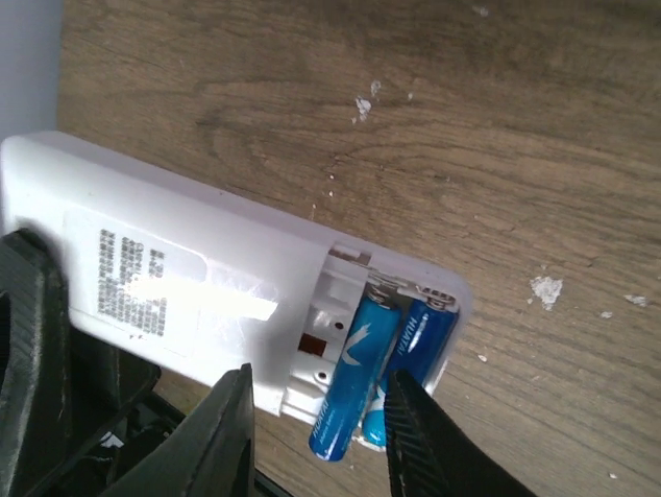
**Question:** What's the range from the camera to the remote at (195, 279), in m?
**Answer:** 0.099

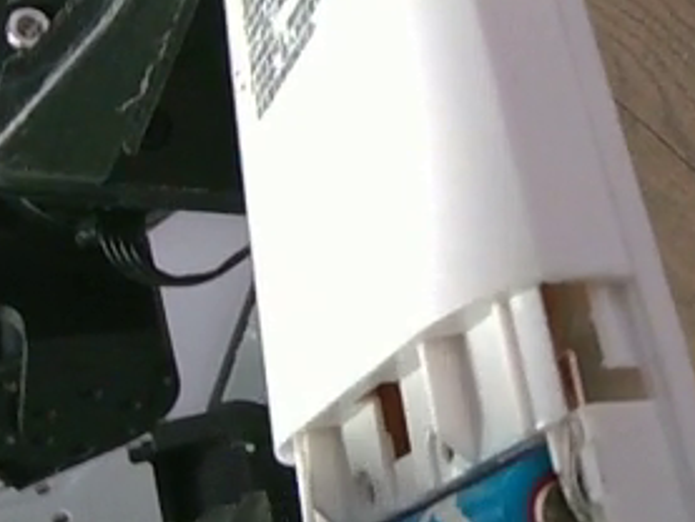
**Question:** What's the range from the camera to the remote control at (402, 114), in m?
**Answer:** 0.084

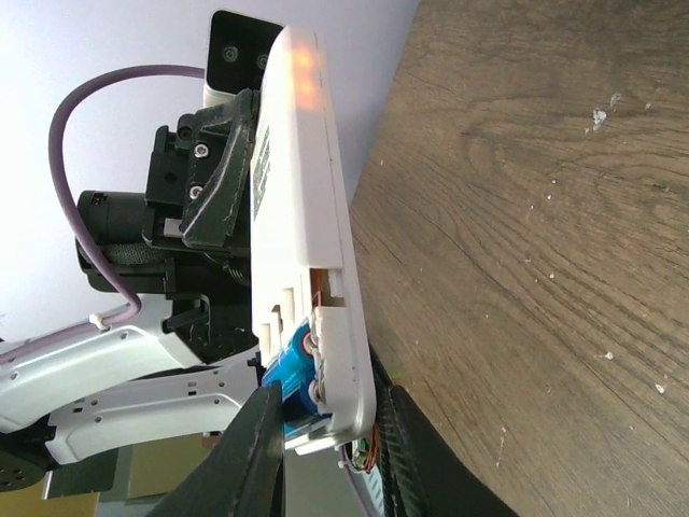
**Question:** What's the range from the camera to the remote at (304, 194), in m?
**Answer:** 0.106

